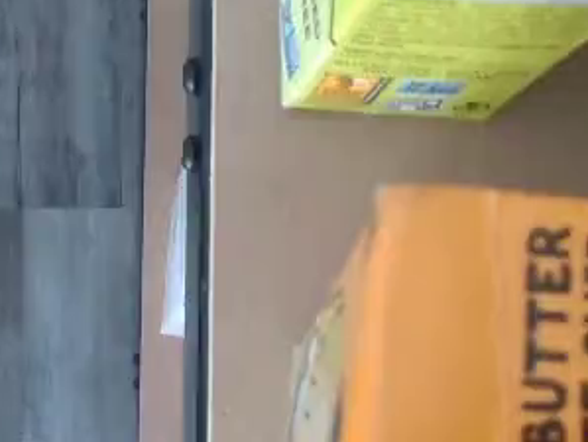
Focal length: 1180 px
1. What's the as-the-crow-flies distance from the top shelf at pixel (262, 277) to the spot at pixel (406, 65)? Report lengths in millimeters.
57 millimeters
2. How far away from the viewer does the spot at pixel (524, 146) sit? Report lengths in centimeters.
28.3 centimeters
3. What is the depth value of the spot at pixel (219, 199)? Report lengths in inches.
10.7 inches
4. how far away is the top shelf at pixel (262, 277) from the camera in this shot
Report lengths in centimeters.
26.8 centimeters
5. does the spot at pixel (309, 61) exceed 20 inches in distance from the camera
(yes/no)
no
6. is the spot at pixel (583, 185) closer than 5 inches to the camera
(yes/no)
no
